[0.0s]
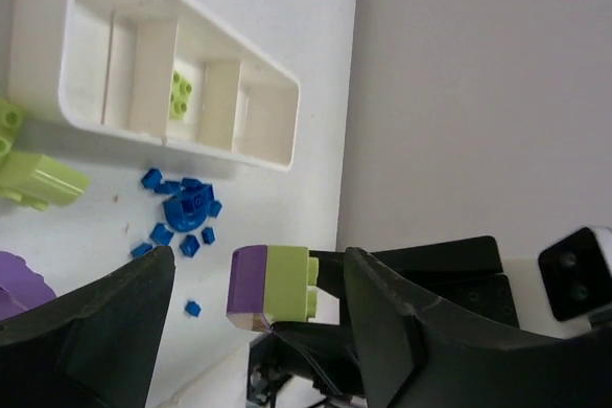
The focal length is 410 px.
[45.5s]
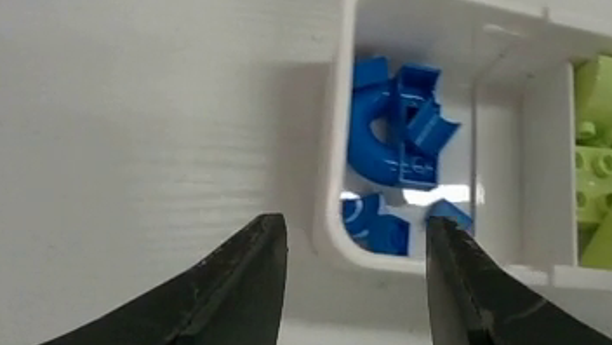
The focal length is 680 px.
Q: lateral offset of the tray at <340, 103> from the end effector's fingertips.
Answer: 10 millimeters to the left
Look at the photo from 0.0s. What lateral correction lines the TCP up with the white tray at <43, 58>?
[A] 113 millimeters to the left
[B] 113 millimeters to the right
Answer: [A] 113 millimeters to the left
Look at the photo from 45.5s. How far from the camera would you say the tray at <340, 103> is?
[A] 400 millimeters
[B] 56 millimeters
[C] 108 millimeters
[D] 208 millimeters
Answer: [D] 208 millimeters
